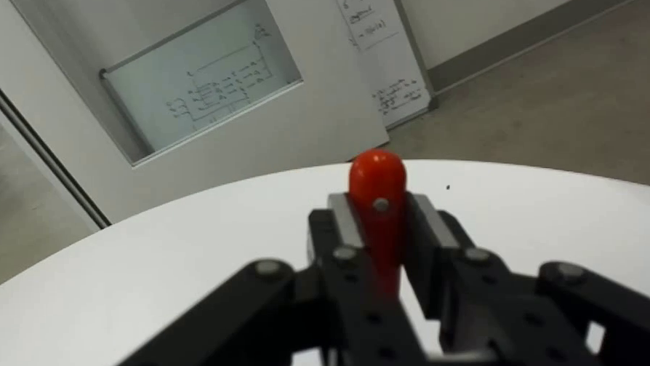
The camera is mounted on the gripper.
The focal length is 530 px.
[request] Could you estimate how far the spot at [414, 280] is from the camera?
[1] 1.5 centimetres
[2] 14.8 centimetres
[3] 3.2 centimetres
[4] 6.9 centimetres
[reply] 2
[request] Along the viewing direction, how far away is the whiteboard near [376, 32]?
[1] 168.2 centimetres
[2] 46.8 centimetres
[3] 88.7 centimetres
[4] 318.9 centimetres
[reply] 1
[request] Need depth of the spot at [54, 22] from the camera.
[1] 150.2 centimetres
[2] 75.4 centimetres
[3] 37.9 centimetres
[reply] 1
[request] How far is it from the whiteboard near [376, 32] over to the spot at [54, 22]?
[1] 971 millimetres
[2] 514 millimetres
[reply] 1
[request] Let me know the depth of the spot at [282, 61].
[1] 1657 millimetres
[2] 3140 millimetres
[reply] 1
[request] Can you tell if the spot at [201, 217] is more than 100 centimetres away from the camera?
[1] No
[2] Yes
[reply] 1
